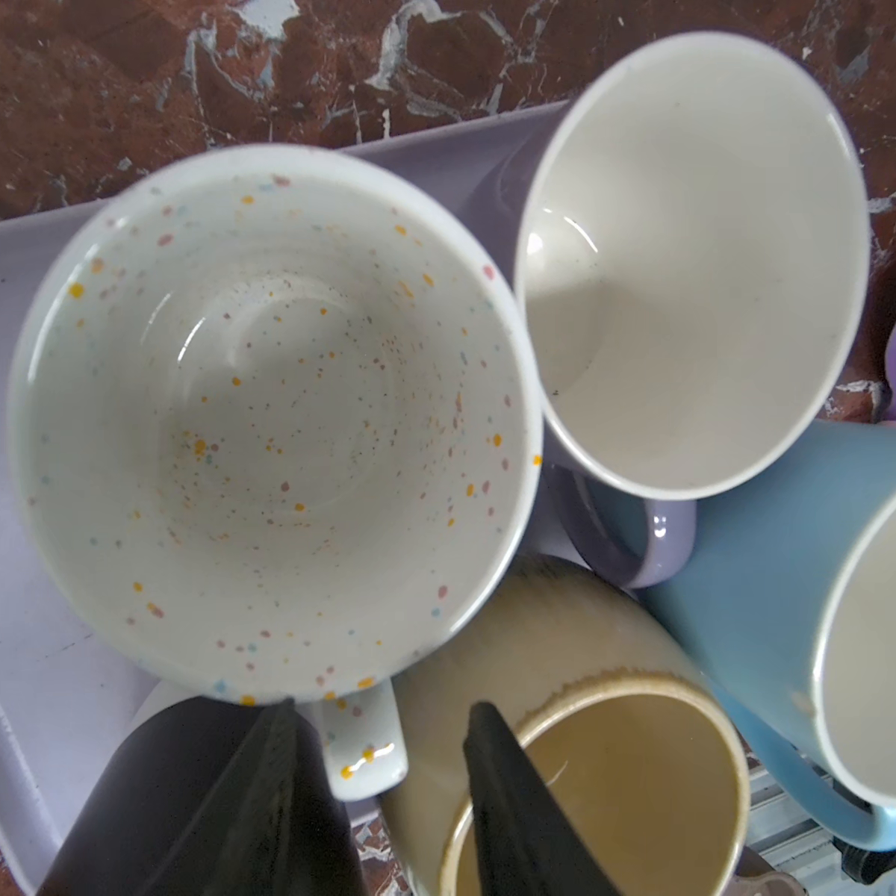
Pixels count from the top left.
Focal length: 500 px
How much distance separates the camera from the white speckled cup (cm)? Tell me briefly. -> Around 16.1 cm.
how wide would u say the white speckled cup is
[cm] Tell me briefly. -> About 8.9 cm across.
